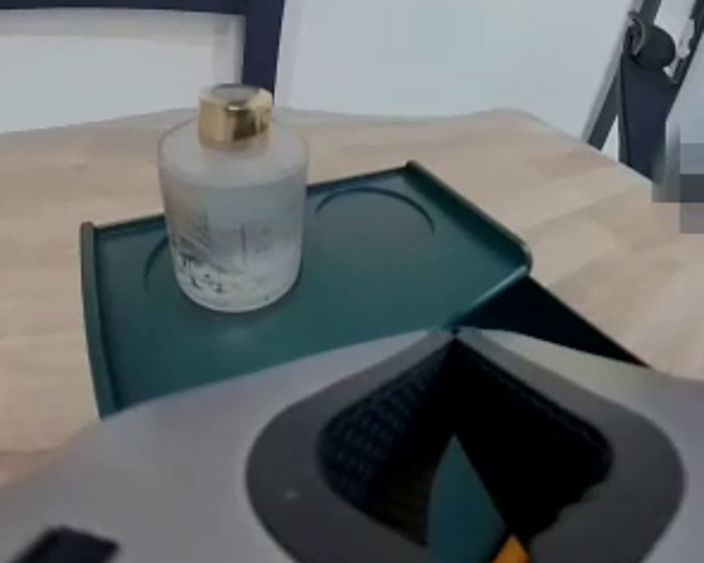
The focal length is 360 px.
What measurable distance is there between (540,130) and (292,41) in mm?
595

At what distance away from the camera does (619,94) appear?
2.262 ft

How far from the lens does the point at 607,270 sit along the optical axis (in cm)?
32.6

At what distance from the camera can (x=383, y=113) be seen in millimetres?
935

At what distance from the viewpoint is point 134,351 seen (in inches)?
5.91

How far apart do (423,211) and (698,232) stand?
49.4 centimetres

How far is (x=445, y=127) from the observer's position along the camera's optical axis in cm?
55.6

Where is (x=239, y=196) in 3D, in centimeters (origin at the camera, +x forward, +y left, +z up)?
(13.2, 4.2, 2.9)

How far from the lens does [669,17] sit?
1.045 metres

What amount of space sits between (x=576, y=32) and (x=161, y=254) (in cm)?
149.0

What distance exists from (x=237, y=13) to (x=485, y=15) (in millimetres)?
705

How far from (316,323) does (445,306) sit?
0.217 ft

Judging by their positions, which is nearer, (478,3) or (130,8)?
(130,8)

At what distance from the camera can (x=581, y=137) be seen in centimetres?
143.3

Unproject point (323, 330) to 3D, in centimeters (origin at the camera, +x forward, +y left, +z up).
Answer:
(17.2, 1.3, -2.2)

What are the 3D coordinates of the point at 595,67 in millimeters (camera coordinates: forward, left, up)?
(1127, -1043, 881)

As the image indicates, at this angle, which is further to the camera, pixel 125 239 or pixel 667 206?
pixel 667 206

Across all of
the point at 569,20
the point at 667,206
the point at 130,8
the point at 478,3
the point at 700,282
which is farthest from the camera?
the point at 569,20

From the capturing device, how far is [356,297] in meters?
0.189

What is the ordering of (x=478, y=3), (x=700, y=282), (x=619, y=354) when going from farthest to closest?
(x=478, y=3) → (x=700, y=282) → (x=619, y=354)

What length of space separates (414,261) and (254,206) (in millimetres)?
106

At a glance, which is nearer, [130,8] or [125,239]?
[125,239]

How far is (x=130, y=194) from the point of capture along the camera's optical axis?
319 mm
